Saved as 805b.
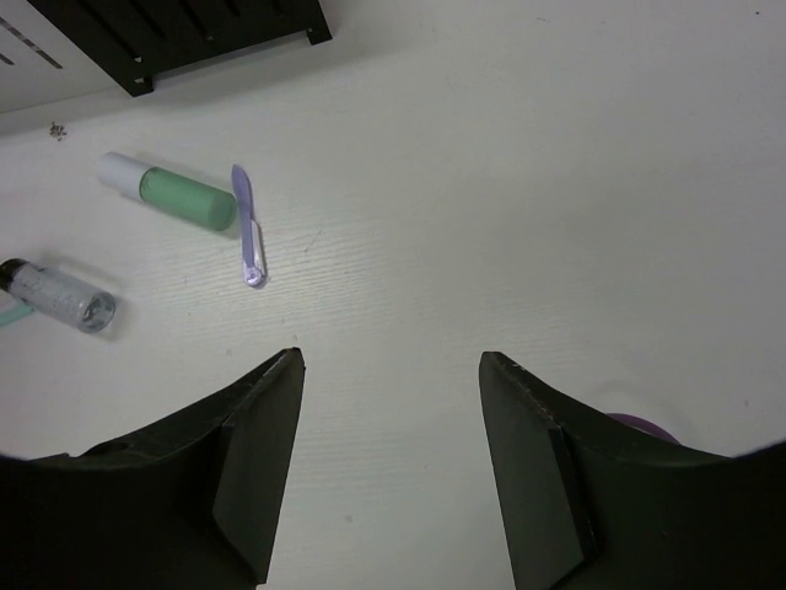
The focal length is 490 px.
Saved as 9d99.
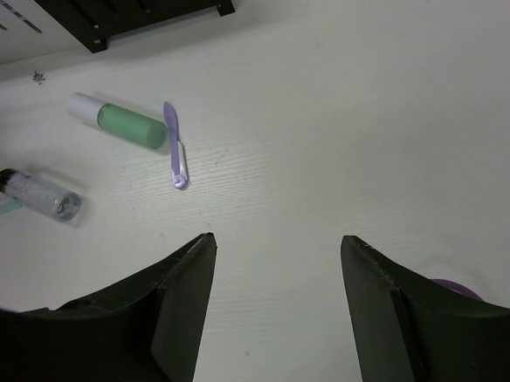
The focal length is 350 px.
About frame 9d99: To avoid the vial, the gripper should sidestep right.
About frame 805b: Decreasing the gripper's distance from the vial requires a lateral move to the left.
